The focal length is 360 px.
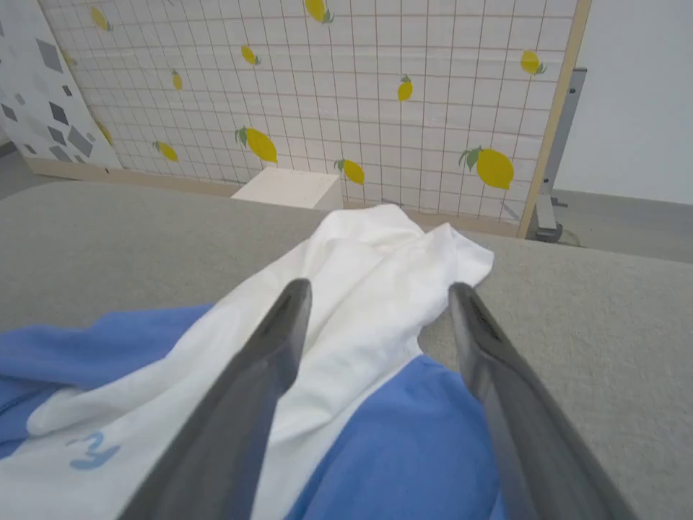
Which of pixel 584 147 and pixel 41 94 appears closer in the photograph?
pixel 584 147

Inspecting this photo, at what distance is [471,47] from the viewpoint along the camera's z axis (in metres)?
0.643

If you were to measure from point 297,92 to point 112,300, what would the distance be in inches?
27.16

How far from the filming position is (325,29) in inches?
28.49

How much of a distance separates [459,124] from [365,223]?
1.835 ft

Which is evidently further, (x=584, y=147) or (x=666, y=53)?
(x=584, y=147)

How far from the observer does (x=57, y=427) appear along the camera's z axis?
0.195 meters

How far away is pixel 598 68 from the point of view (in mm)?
727

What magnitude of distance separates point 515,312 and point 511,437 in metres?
0.209

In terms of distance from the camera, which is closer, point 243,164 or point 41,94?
point 243,164

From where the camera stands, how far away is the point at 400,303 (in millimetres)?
210

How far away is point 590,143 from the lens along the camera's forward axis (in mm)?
824

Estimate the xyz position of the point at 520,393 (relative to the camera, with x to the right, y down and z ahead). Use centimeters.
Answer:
(3.4, 2.7, 6.9)

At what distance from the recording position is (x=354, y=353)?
0.194 metres

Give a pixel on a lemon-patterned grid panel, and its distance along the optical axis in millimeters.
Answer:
(339,94), 798 millimeters

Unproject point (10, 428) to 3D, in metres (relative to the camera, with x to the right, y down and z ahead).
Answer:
(-0.185, 0.093, 0.198)

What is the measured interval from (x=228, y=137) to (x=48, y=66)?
614mm

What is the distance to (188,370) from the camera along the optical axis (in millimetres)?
199
